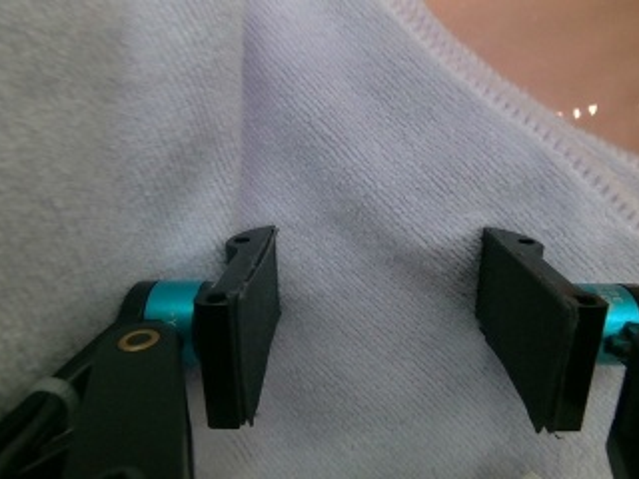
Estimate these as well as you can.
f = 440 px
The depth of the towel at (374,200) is 10 centimetres.
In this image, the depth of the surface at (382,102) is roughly 10 centimetres.
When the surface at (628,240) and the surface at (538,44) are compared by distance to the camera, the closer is the surface at (628,240).
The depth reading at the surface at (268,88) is 10 centimetres.
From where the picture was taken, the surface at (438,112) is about 10 centimetres away.
